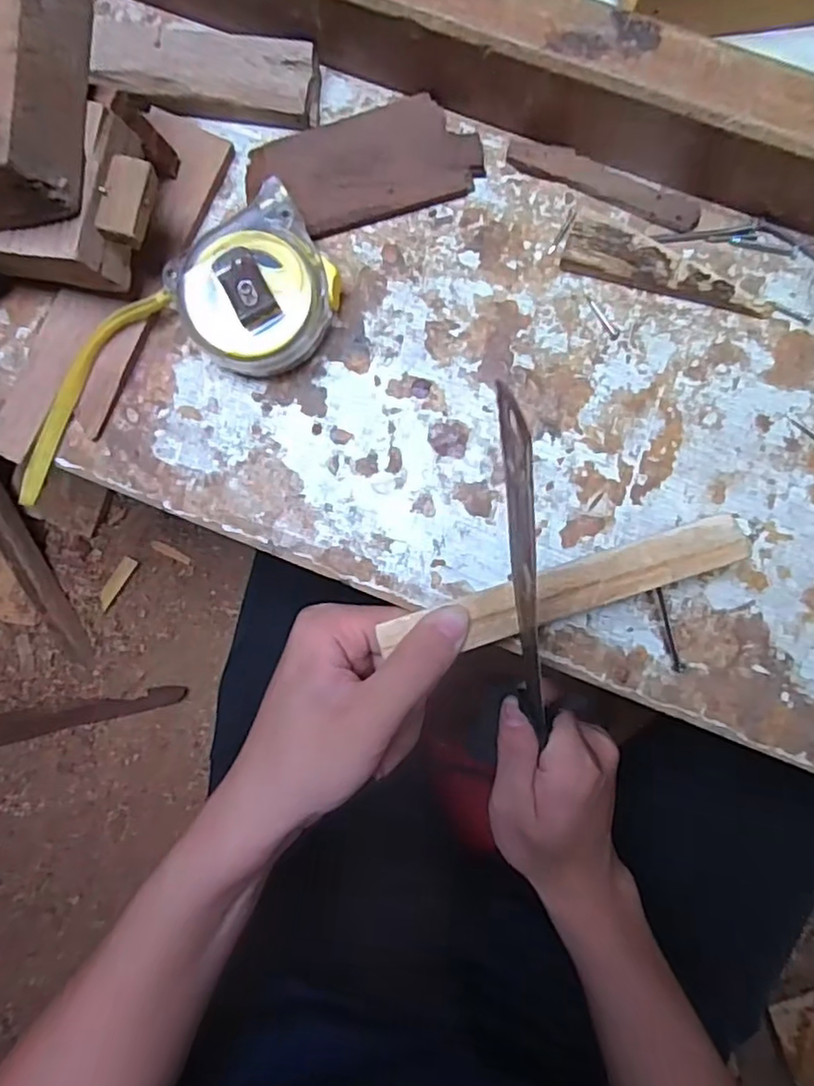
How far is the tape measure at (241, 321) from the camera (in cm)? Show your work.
Edge pixels: (20, 504), (323, 252)
True span ≈ 18.0 cm
Span in pixels = sqrt((323 - 20)^2 + (504 - 252)^2) = 394 px
Focal length ≈ 640 px
Depth = focal length * true span / span in pixels = 640 * 18.0 / 394 = 29.2 cm
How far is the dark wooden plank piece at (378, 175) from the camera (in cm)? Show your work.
Edge pixels: (248, 199), (466, 135)
True span ≈ 11.0 cm
Span in pixels = sqrt((466 - 248)^2 + (199 - 135)^2) = 227 px
Depth = focal length * true span / span in pixels = 640 * 11.0 / 227 = 31.0 cm
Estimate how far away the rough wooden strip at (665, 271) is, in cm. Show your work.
Edge pixels: (560, 255), (772, 312)
True span ≈ 10.1 cm
Span in pixels = sqrt((772 - 560)^2 + (312 - 255)^2) = 220 px
Depth = focal length * true span / span in pixels = 640 * 10.1 / 220 = 29.4 cm
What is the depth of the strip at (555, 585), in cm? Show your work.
Edge pixels: (380, 651), (744, 533)
True span ≈ 16.4 cm
Span in pixels = sqrt((744 - 380)^2 + (651 - 533)^2) = 383 px
Depth = focal length * true span / span in pixels = 640 * 16.4 / 383 = 27.4 cm
